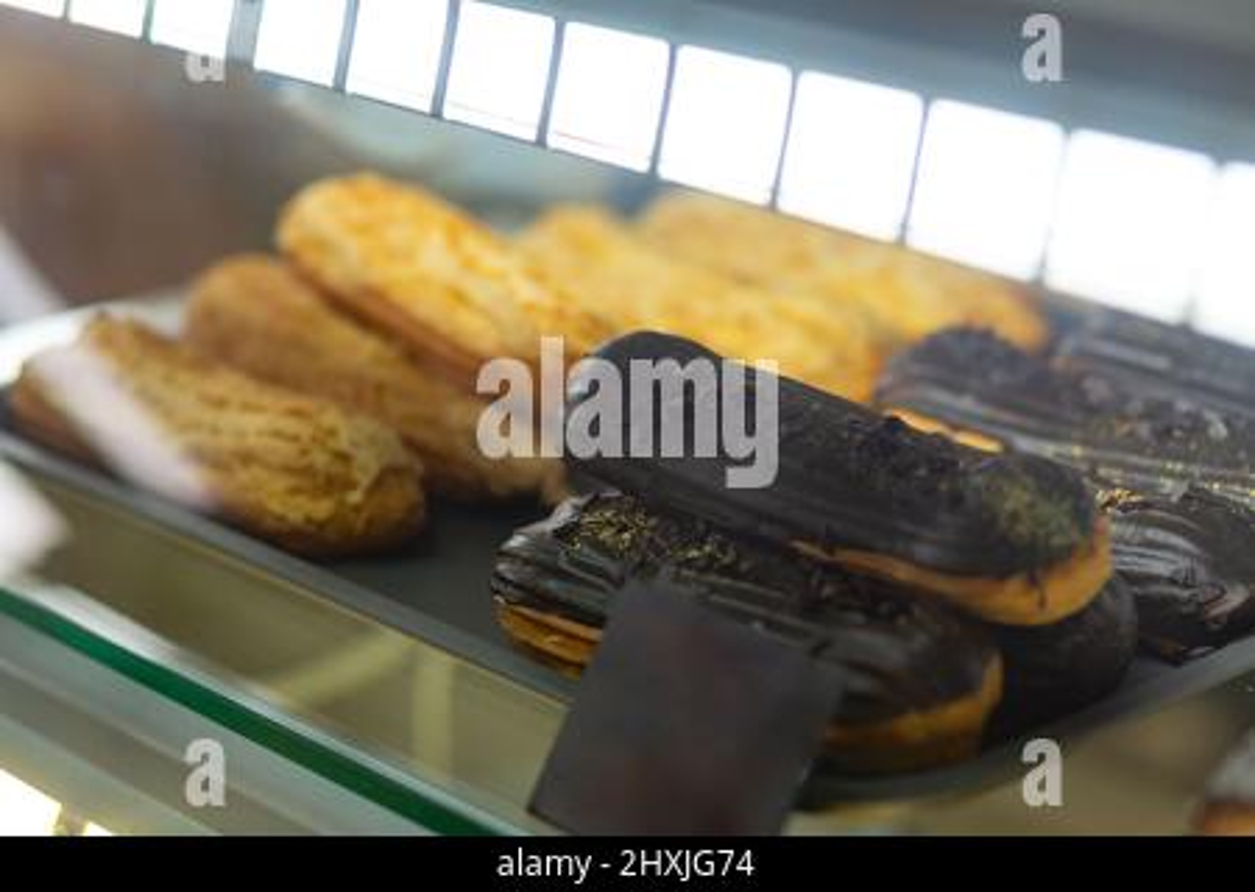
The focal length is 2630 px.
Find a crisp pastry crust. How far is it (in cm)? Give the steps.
Pixel: (221, 441)
Edge pixels: (23, 369), (422, 517)
Apparent size = √((422 - 23)² + (517 - 369)²) = 426 px
Actual size ≈ 11.6 cm
Distance from the camera = focal length × actual size / apparent size = 2630 × 11.6 / 426 = 71.6 cm
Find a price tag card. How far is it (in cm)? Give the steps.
Pixel: (687, 726)
Edge pixels: (536, 787), (832, 670)
Apparent size = √((832 - 536)² + (787 - 670)²) = 318 px
Actual size ≈ 6.5 cm
Distance from the camera = focal length × actual size / apparent size = 2630 × 6.5 / 318 = 53.8 cm
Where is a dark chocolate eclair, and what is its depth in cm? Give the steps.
Pixel: (860, 489)
Edge pixels: (575, 388), (1105, 572)
Apparent size = √((1105 - 575)² + (572 - 388)²) = 561 px
Actual size ≈ 12.1 cm
Distance from the camera = focal length × actual size / apparent size = 2630 × 12.1 / 561 = 56.7 cm
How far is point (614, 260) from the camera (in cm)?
82.0
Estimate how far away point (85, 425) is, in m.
0.740
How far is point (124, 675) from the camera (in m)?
0.632
